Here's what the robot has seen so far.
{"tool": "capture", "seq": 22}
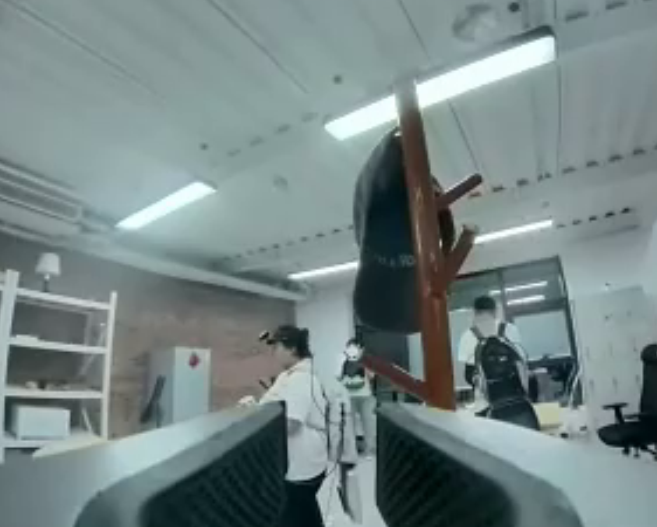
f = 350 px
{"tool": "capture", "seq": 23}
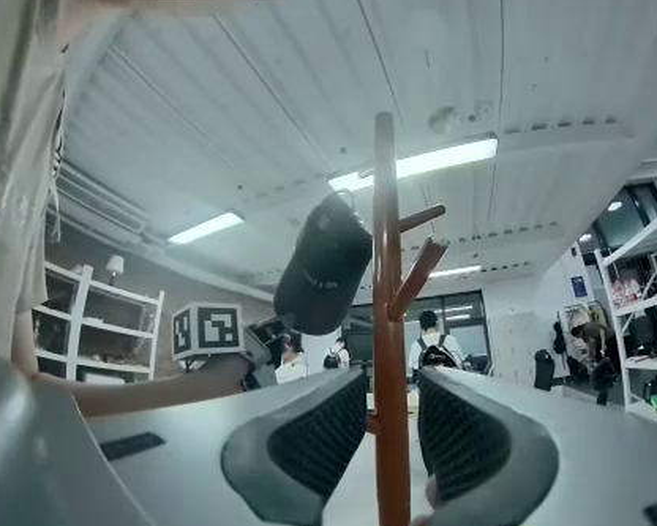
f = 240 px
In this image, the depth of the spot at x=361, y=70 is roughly 119 cm.
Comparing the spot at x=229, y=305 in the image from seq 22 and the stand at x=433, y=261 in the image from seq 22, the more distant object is the spot at x=229, y=305 in the image from seq 22.
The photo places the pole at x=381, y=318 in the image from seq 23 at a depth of 23 cm.
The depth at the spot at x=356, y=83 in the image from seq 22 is 192 cm.
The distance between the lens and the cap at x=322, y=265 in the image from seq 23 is 47 cm.
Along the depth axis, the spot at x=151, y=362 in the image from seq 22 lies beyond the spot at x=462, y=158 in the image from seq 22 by 125 cm.
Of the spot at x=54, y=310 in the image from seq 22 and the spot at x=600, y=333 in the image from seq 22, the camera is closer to the spot at x=54, y=310 in the image from seq 22.
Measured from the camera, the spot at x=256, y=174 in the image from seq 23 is 221 cm away.
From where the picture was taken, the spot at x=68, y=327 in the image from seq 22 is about 328 cm away.
